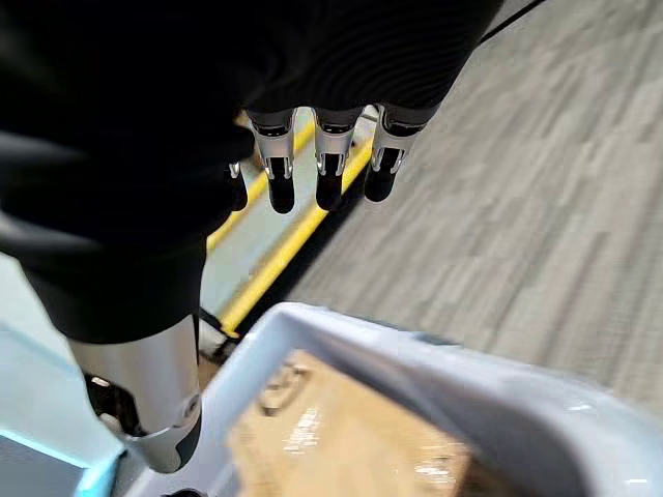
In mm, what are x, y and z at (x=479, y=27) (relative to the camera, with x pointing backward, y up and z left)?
(-66, 48, -33)

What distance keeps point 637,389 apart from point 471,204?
0.650 m

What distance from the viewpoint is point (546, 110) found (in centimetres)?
102.1

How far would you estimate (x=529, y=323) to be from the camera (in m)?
0.637

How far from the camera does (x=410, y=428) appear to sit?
0.616 feet

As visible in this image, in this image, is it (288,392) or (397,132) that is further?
(288,392)

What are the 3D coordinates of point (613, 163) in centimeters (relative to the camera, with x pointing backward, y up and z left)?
(-72.8, 22.7, -66.4)

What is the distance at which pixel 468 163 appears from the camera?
45.91 inches

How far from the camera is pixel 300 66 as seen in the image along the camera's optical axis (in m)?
0.063

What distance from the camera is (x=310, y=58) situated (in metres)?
0.065

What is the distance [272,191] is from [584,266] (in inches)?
27.79

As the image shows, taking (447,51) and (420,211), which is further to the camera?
(420,211)

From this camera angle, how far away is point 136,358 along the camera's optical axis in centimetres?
6.3

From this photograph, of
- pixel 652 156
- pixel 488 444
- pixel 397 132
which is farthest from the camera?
pixel 652 156

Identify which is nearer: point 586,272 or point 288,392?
point 288,392

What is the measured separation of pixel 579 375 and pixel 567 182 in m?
0.496

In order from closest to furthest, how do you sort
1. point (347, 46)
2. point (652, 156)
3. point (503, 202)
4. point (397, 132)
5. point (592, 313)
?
1. point (347, 46)
2. point (397, 132)
3. point (592, 313)
4. point (652, 156)
5. point (503, 202)

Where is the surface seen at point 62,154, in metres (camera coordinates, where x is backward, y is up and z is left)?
(-0.044, 0.015, 0.034)

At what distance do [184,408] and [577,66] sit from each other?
4.819 ft

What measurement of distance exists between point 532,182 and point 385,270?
1.566 ft

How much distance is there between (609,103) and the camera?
2.786 feet

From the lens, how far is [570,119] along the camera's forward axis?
0.918 metres

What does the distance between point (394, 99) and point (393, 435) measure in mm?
182
